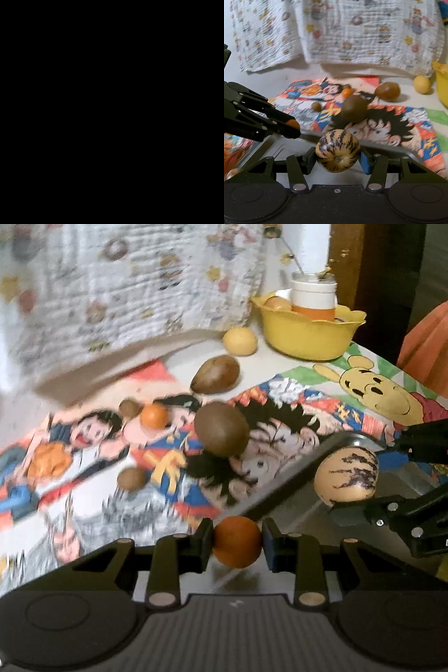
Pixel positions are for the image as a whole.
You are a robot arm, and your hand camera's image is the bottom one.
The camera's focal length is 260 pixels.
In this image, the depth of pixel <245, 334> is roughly 42.6 centimeters.
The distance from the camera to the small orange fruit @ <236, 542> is 14.0 centimeters.
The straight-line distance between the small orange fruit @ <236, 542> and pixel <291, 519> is 9.4 centimeters.
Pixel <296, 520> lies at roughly 21.7 centimeters from the camera.
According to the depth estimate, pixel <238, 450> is 25.4 centimeters from the camera.
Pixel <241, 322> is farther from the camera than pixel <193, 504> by 21.4 centimeters.
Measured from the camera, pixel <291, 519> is 21.7 centimeters away.
